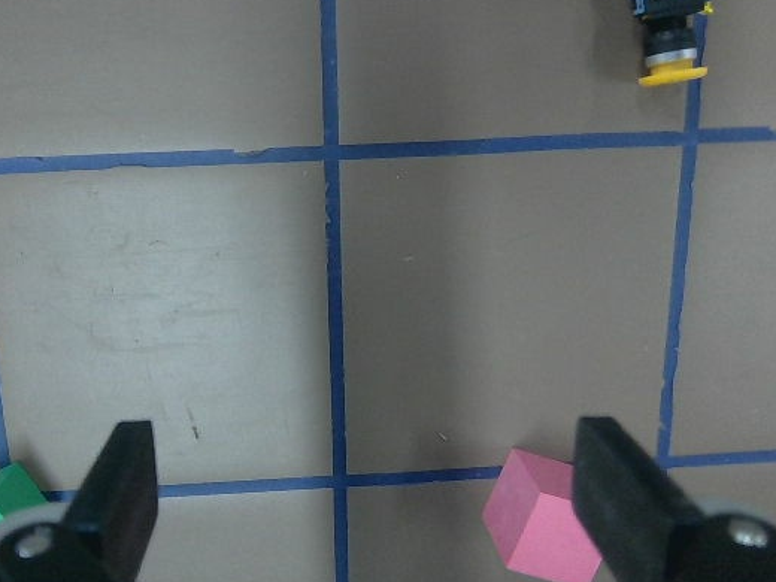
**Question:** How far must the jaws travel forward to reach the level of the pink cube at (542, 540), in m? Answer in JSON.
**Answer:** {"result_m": 0.267}

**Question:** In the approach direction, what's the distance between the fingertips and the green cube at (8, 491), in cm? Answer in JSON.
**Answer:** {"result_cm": 27.7}

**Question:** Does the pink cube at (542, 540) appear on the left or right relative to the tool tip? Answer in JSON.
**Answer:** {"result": "right"}

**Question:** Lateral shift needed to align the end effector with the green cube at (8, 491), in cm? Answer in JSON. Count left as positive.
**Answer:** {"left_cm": 22.4}

